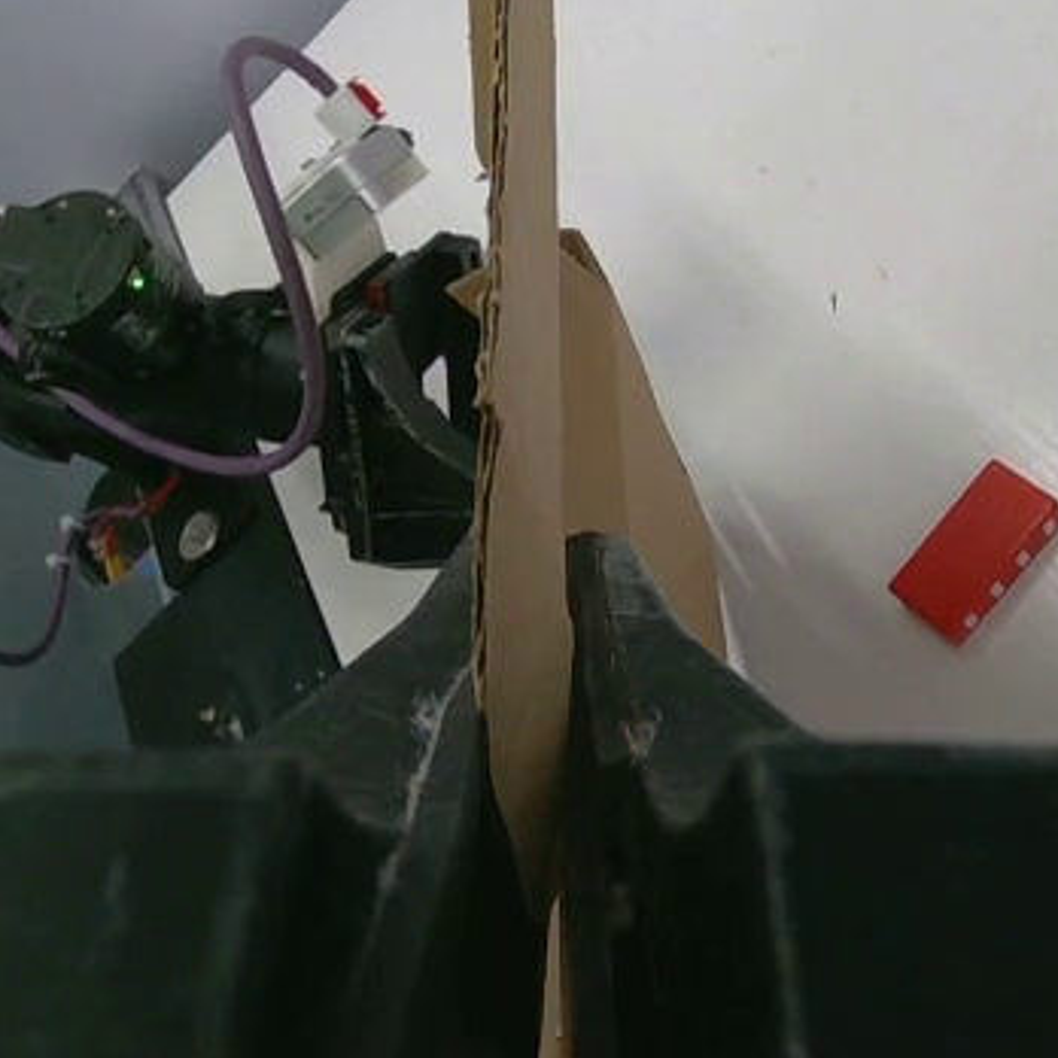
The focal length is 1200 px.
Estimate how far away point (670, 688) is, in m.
0.089
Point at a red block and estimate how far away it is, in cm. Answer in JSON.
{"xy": [1001, 524], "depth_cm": 39.6}
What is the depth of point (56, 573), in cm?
73.7
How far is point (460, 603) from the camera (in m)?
0.108
